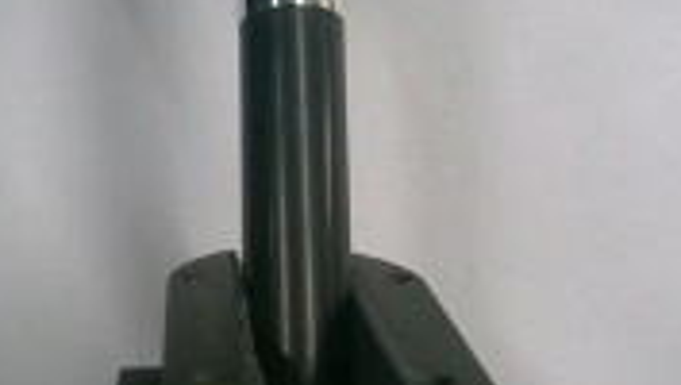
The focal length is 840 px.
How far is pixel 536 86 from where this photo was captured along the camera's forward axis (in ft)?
0.565

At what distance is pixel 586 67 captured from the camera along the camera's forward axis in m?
0.175

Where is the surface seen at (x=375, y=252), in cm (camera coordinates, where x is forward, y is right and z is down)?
(15.5, 0.6, 1.1)

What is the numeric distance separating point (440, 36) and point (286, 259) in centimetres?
9.5

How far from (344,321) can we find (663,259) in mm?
96

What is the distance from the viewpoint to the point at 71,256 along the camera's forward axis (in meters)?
0.145

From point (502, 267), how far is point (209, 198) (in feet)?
0.181

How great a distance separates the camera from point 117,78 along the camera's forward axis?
0.514ft

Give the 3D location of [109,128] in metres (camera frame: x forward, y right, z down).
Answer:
(0.153, -0.043, -0.012)

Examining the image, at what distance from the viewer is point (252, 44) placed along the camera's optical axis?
85 mm

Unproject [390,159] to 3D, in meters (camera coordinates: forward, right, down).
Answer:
(0.162, 0.009, -0.006)

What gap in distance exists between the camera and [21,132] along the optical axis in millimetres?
150

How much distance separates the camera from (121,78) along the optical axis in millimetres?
157

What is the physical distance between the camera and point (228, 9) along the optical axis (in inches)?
6.51

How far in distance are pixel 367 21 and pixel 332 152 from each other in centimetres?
8.9

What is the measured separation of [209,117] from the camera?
15.8cm

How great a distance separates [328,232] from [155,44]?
0.087m

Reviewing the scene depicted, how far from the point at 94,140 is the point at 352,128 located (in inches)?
1.90
